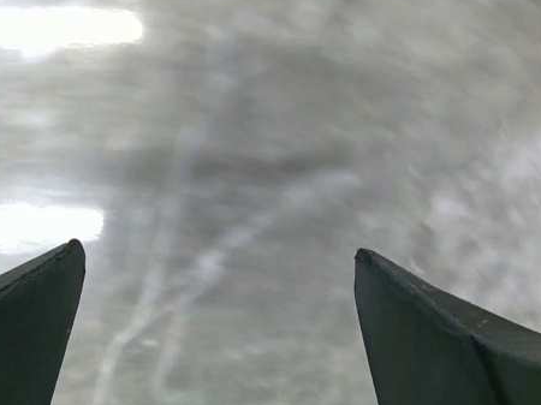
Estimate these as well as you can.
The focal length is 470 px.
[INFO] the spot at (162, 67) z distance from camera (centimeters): 21.6
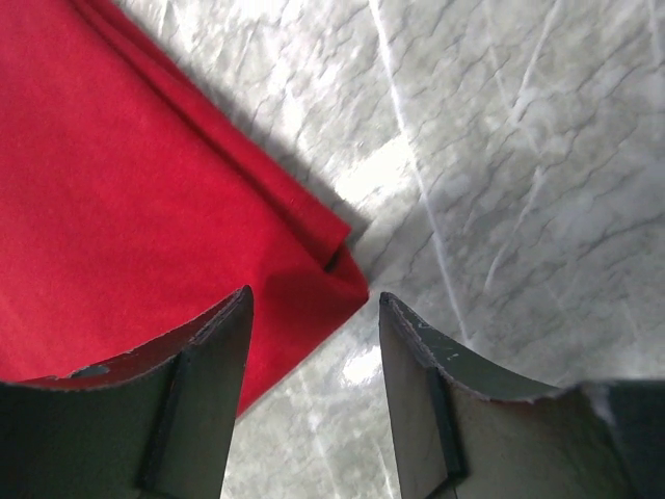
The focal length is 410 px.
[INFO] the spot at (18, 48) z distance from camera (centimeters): 17.7
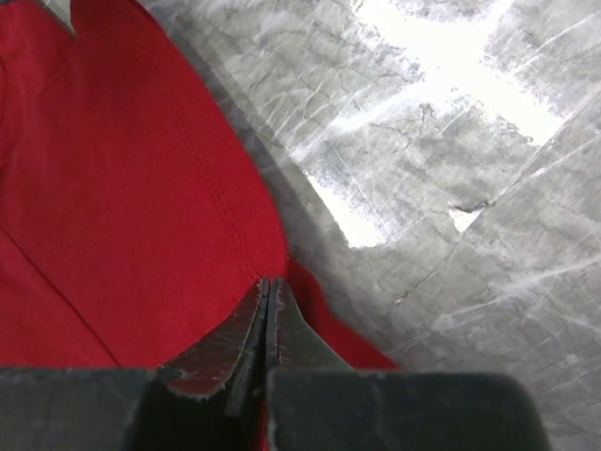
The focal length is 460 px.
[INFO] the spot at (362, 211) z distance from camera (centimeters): 16.2
